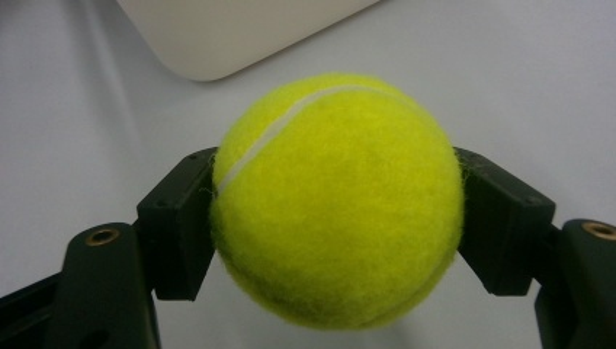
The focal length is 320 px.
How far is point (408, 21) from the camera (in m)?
0.219
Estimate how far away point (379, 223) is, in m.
0.071
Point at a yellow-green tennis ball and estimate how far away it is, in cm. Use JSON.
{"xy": [336, 204], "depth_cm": 7.1}
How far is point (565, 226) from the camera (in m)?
0.068
